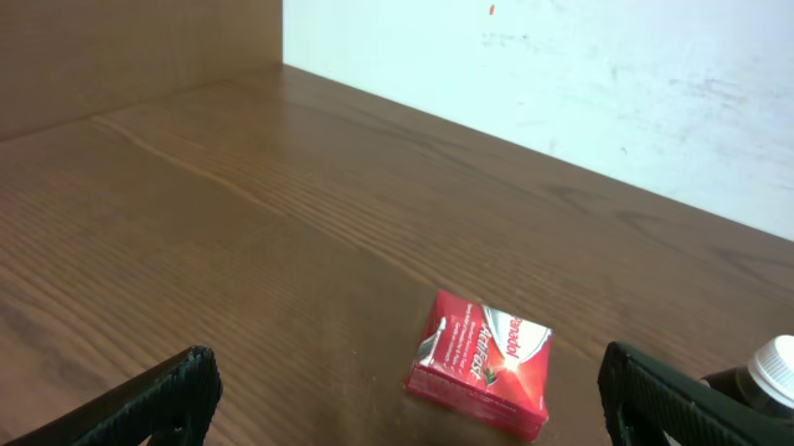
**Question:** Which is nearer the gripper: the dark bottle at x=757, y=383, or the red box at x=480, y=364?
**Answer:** The red box

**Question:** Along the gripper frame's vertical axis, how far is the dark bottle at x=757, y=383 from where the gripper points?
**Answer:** Down: 3.3 inches

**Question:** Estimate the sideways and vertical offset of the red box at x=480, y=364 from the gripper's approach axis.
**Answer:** Right: 2.0 inches; down: 4.5 inches

